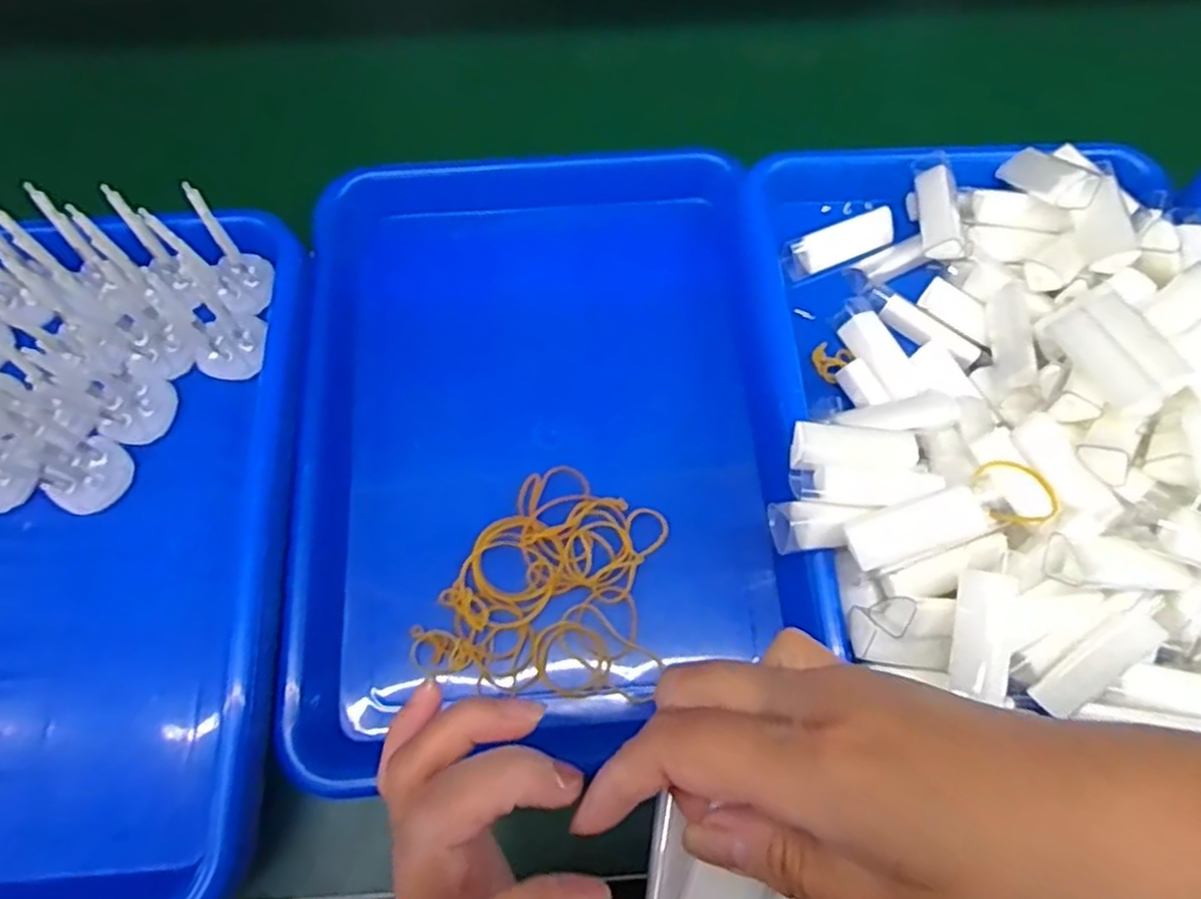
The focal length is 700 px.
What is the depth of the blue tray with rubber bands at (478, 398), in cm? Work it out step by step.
Opposite edges: (365, 172), (365, 795)
Physical span ≈ 33.3 cm
Span in pixels = 795 - 172 = 623 px
Depth = focal length × physical span / span in pixels = 700 × 33.3 / 623 = 37.4 cm
